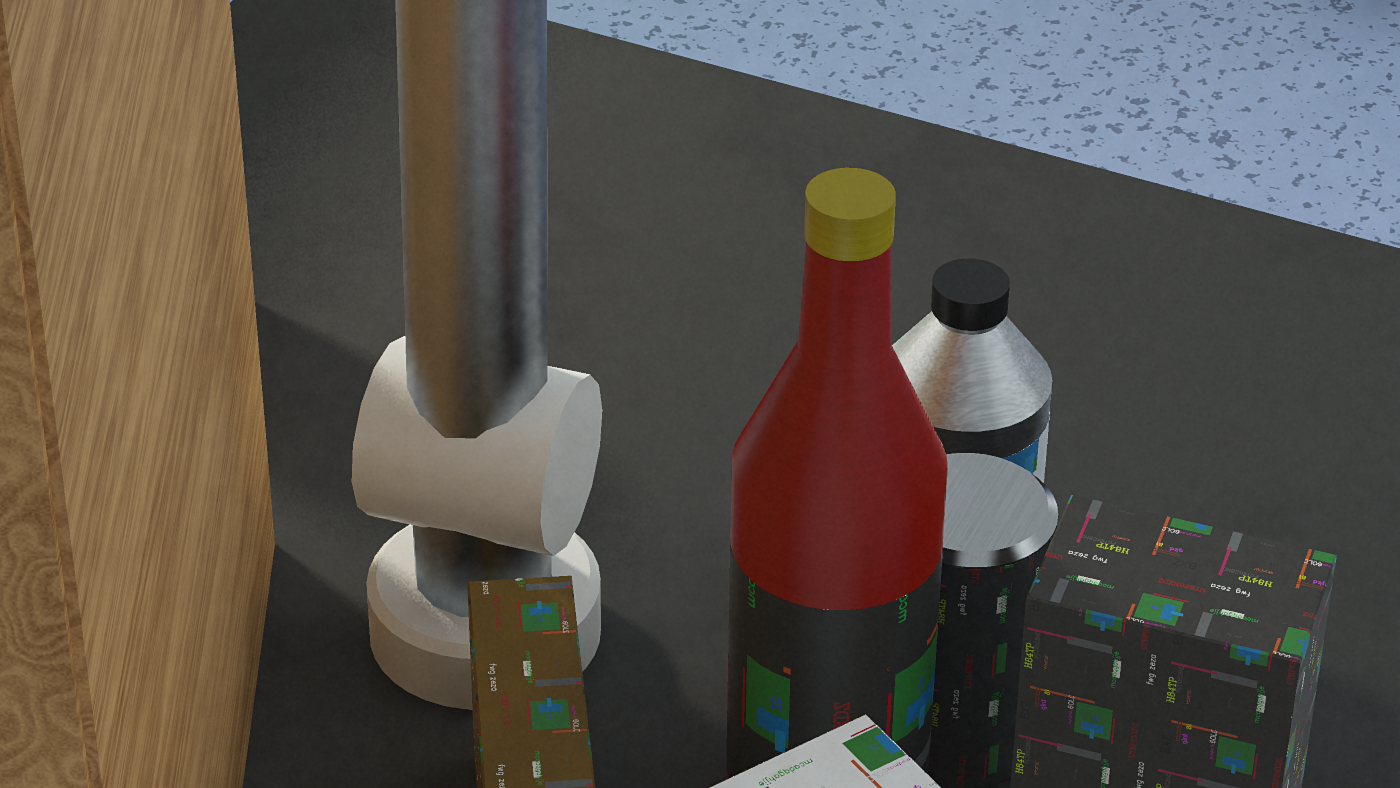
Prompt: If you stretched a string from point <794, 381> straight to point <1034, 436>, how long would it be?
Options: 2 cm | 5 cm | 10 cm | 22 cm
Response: 22 cm

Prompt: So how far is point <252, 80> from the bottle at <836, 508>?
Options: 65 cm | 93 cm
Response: 65 cm

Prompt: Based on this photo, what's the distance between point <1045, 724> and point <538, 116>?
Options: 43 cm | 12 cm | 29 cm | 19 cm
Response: 29 cm

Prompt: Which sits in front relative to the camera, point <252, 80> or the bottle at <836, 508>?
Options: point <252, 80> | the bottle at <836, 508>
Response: the bottle at <836, 508>

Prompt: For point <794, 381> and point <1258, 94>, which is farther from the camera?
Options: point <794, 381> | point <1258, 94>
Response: point <1258, 94>

